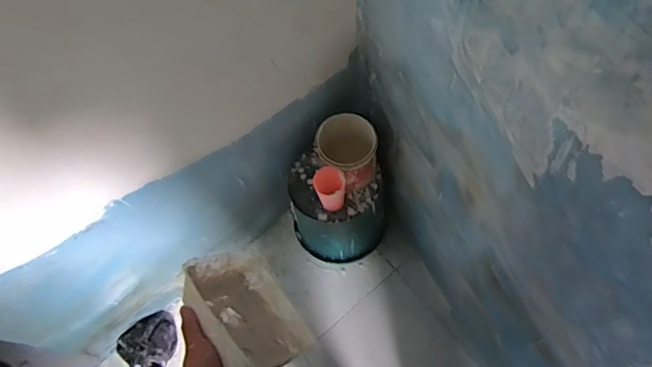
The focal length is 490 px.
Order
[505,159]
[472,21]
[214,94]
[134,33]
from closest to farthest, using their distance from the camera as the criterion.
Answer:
[472,21] → [505,159] → [134,33] → [214,94]

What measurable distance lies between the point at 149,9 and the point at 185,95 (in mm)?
208

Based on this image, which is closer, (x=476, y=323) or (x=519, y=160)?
(x=519, y=160)

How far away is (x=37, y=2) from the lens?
32.05 inches

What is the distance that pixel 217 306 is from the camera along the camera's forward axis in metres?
0.689

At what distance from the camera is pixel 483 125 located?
0.826 meters

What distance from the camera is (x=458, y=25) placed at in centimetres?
75.8

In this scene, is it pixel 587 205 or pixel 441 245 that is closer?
pixel 587 205

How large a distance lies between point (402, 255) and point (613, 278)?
995 mm

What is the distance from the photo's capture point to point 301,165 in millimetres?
1458

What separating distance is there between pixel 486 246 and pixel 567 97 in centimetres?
55.6

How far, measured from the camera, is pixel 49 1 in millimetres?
829

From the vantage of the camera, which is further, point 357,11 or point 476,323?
point 476,323

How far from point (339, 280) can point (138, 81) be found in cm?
92.4

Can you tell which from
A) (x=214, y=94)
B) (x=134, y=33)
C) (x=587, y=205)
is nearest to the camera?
(x=587, y=205)

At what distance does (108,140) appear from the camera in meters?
1.066

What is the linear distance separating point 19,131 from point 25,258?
283mm

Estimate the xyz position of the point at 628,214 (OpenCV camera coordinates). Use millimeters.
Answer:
(374, 38, 576)

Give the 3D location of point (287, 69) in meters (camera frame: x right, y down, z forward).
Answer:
(-0.090, -0.274, 1.195)

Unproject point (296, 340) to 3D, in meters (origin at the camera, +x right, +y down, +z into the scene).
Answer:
(-0.037, 0.209, 0.671)

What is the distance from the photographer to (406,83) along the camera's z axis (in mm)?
1091

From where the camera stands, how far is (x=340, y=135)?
1273mm

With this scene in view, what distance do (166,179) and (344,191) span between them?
0.451 metres
